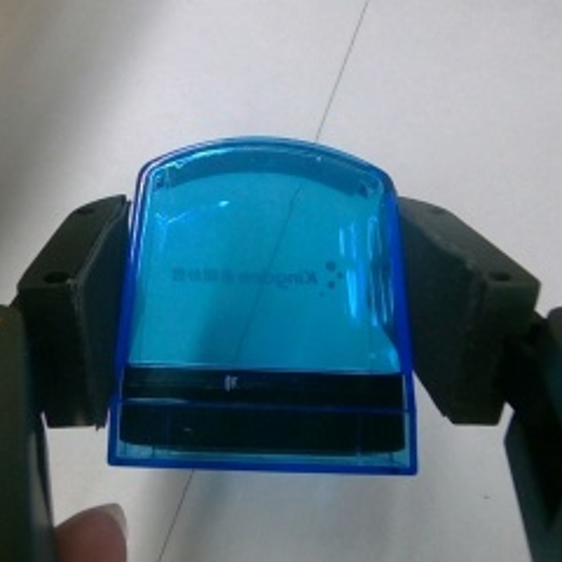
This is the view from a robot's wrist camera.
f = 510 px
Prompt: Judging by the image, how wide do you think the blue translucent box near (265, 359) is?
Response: roughly 5.2 centimetres

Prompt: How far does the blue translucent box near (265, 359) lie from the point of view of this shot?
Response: roughly 9.1 centimetres

